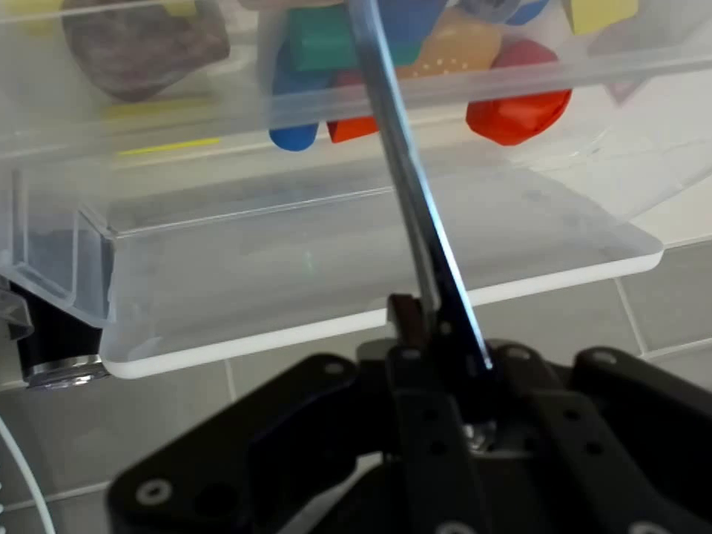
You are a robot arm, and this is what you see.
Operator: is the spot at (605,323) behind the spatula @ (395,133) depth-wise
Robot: yes
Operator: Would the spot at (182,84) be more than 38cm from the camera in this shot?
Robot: no
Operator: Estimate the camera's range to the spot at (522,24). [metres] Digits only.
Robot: 0.292
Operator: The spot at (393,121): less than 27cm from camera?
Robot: yes
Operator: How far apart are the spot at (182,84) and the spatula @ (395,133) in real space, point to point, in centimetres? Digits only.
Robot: 16.8
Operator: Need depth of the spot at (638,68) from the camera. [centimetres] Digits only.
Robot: 15.8
